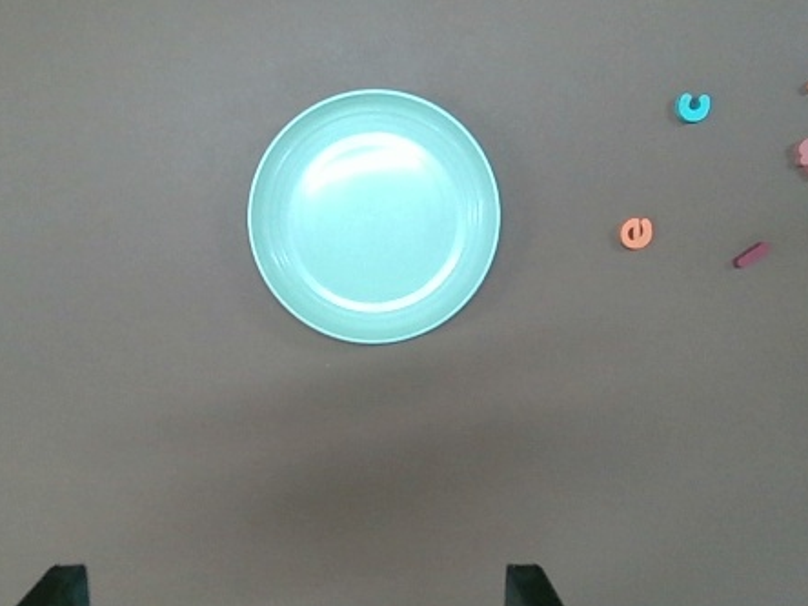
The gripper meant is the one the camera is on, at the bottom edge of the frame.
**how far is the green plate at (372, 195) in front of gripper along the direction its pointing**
416 mm

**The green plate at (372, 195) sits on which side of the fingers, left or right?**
right

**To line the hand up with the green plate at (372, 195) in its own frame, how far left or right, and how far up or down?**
right by 32 mm / up by 121 mm

